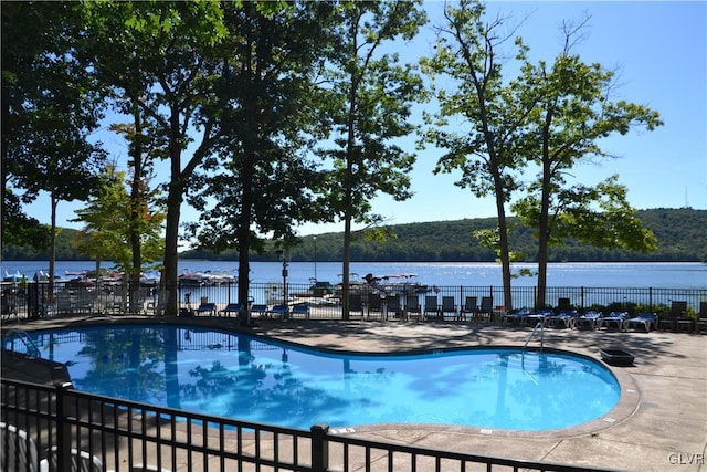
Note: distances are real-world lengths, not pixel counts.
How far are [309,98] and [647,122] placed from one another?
52.1 ft

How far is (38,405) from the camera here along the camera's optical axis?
443 cm

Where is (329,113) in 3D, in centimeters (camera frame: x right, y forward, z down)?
(-118, 2602, -609)

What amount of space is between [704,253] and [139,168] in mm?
65195

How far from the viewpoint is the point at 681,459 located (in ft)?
21.8

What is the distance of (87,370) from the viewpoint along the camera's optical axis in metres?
14.6

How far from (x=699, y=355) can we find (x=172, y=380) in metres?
13.9

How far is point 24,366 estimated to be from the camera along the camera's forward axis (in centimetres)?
1210

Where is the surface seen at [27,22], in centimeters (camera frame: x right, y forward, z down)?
(-845, 1355, -552)

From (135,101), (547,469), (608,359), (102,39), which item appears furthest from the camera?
(135,101)

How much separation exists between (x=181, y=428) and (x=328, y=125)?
20205mm

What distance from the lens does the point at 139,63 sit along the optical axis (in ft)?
74.8

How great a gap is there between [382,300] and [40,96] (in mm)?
15906

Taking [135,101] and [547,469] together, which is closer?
[547,469]

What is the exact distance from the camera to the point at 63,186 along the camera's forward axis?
21.2 m

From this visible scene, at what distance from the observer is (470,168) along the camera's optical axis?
2708cm

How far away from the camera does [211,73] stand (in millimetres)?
26219

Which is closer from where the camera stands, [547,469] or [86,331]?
[547,469]

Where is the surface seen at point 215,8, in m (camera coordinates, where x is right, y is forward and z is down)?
(-2.11, 8.04, -3.49)

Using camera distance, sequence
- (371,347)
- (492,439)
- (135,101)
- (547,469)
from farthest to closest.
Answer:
(135,101), (371,347), (492,439), (547,469)

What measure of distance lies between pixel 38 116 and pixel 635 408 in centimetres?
2009

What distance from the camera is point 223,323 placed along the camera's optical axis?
21.1 m

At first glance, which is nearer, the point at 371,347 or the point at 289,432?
the point at 289,432
